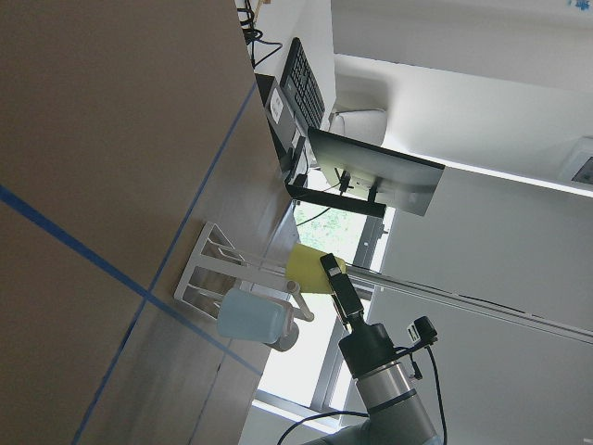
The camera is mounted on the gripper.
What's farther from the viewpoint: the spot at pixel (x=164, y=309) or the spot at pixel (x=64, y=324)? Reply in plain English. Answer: Of the spot at pixel (x=164, y=309) and the spot at pixel (x=64, y=324), the more distant from the viewpoint is the spot at pixel (x=164, y=309).
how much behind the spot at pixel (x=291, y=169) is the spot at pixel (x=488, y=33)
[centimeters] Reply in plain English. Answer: The additional distance from the camera to the spot at pixel (x=488, y=33), beyond the spot at pixel (x=291, y=169), is 88.7 cm.
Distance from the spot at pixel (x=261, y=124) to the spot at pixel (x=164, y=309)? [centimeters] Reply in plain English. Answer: The segment joining the spot at pixel (x=164, y=309) and the spot at pixel (x=261, y=124) has a length of 37.9 cm.
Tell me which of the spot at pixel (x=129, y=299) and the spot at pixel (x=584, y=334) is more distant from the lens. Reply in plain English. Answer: Of the spot at pixel (x=129, y=299) and the spot at pixel (x=584, y=334), the more distant from the viewpoint is the spot at pixel (x=584, y=334).
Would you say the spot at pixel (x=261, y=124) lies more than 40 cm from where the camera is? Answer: yep
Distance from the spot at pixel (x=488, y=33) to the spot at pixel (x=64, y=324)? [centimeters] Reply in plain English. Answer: The distance separating the spot at pixel (x=64, y=324) and the spot at pixel (x=488, y=33) is roughly 233.3 cm.
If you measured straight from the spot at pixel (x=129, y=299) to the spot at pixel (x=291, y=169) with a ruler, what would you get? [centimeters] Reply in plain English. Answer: A string stretched from the spot at pixel (x=129, y=299) to the spot at pixel (x=291, y=169) would measure 78.3 cm.
